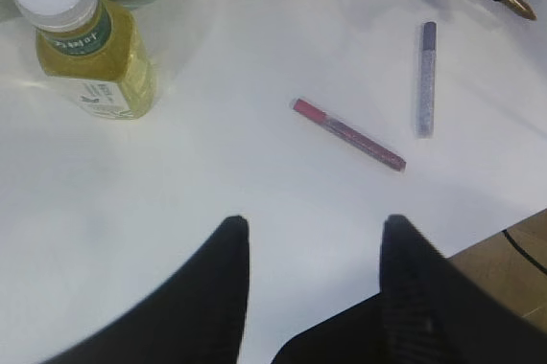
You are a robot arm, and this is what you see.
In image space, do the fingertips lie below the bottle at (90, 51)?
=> yes
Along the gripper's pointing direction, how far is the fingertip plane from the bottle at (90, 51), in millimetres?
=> 199 millimetres
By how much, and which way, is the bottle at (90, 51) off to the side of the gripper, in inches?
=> left: 5.6 inches
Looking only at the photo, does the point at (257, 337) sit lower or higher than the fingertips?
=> lower
